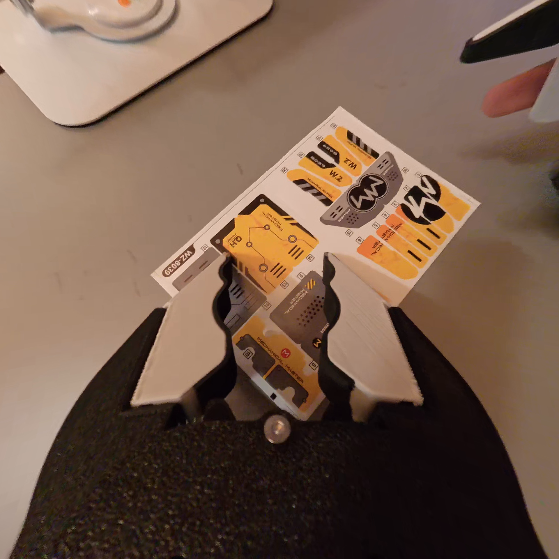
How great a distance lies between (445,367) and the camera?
0.229 ft

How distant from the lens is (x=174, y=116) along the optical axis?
0.607 feet

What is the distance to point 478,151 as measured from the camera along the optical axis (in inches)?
7.06

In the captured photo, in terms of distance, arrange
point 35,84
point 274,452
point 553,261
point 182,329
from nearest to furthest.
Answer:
point 274,452, point 182,329, point 553,261, point 35,84

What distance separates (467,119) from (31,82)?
0.349 meters

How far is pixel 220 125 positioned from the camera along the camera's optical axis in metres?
0.183

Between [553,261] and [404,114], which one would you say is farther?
[404,114]

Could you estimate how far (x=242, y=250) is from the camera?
157mm

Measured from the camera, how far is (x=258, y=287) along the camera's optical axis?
0.151 meters

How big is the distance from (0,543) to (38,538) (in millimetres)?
147

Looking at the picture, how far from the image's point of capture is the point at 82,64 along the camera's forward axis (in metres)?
0.193

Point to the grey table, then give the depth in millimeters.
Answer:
(121,187), 168 millimeters

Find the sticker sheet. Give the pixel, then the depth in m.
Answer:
(348,211), 0.165 m

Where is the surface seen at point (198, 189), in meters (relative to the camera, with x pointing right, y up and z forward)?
(-0.058, 0.064, 0.168)

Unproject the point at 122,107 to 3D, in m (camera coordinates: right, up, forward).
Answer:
(-0.125, 0.137, 0.186)

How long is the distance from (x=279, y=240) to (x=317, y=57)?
174 mm

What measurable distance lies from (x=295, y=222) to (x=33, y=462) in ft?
0.654

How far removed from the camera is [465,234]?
162 mm

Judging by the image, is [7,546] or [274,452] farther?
[7,546]
